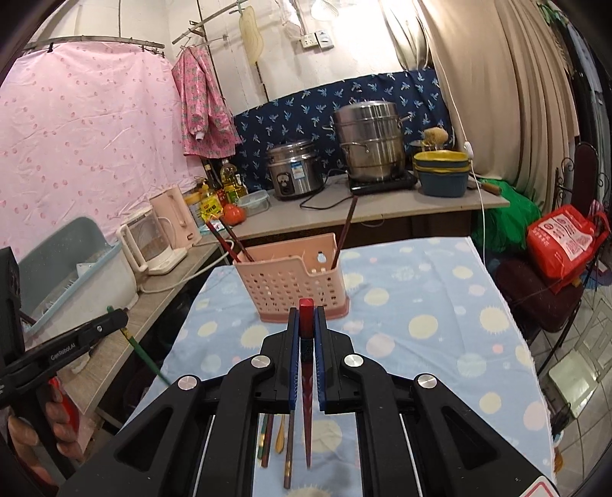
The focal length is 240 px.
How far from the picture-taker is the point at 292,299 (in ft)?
1.411

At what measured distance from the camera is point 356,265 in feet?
1.853

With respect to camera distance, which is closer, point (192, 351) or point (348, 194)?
point (192, 351)

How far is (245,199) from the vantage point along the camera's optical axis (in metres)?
1.078

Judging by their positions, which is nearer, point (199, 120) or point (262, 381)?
point (262, 381)

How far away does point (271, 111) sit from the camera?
3.650 feet

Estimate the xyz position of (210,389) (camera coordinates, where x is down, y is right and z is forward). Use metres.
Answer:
(0.045, -0.033, 0.067)

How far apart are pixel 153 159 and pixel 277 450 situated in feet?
4.060

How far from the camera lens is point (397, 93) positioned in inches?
36.79

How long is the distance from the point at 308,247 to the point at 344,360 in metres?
0.365

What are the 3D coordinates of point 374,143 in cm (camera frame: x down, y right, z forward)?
(-42.6, 25.1, 79.3)

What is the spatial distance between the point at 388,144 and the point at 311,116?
52.2cm

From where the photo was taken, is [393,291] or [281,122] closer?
[393,291]

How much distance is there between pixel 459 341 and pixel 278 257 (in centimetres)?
36.1

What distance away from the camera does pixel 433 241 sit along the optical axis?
1.861 ft

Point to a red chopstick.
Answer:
(306, 382)

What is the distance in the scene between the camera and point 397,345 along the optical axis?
0.342 m

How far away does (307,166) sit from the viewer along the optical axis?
101.5cm
